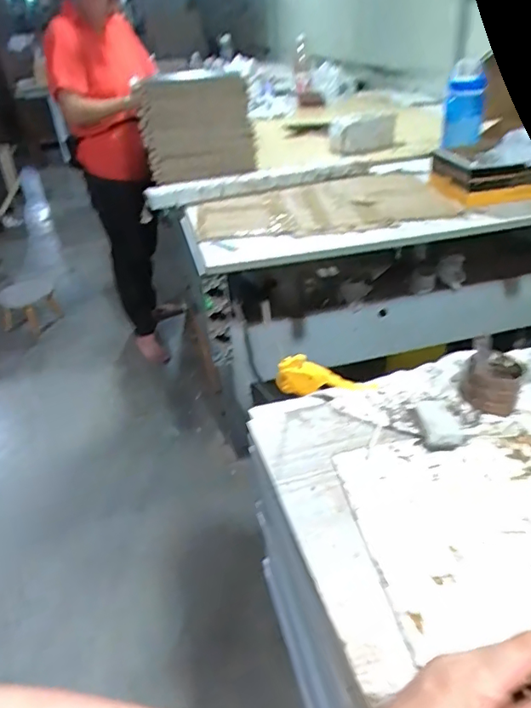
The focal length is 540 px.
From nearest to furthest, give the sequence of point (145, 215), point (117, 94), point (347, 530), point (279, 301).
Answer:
point (347, 530)
point (145, 215)
point (279, 301)
point (117, 94)

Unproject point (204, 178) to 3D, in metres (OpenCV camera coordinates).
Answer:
(-0.183, -0.529, 1.615)

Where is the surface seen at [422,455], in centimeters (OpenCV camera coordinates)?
(17.1, 11.1, 58.6)

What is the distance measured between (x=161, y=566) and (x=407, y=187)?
134.9 cm

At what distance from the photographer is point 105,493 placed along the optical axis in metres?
1.979

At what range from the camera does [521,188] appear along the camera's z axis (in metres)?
1.295

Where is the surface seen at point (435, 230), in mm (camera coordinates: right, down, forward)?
(392, -286, 1240)

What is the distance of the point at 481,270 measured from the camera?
1670mm

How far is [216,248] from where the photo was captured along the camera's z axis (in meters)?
1.255

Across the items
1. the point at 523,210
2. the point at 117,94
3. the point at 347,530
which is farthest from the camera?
the point at 117,94

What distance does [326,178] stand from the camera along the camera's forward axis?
1.600 m

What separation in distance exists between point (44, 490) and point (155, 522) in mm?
514

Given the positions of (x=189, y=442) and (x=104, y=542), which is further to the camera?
(x=189, y=442)

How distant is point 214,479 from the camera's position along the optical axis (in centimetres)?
185.6

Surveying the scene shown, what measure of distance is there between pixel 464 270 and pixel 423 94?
1.367 m

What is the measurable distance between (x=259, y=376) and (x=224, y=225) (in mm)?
544

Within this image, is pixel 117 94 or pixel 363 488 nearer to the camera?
pixel 363 488

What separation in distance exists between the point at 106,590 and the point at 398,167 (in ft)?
5.244

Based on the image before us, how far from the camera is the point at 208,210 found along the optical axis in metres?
1.509

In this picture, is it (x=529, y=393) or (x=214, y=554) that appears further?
(x=214, y=554)

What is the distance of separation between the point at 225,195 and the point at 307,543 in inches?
47.49

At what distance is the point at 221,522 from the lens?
169.0 centimetres

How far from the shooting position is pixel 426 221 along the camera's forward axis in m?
1.275
